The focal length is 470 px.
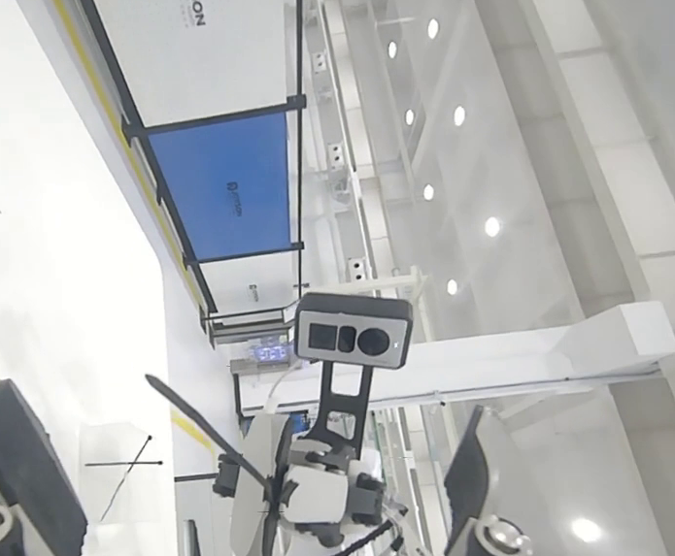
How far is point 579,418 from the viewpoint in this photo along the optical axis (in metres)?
4.178

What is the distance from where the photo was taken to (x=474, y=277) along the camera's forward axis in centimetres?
522.1

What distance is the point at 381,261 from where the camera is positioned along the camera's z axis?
225.11 inches

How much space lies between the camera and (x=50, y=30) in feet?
6.017

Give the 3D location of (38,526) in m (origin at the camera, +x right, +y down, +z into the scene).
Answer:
(-0.056, 0.046, 0.066)

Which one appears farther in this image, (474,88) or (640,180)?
(474,88)

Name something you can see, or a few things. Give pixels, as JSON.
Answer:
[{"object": "zip tie", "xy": [204, 427]}]

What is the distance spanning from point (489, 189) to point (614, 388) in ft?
7.239

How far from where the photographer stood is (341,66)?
20.467 ft

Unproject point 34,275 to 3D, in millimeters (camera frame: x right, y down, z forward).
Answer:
(-250, -6, 333)

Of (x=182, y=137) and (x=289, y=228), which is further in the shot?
(x=289, y=228)

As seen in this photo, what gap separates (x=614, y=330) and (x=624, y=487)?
1268mm

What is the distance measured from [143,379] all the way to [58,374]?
225 mm

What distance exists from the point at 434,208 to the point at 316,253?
1.491 m

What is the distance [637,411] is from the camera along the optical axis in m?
3.837

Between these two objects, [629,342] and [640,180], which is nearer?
[629,342]

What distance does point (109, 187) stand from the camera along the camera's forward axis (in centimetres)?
55.4

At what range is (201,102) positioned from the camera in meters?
2.585
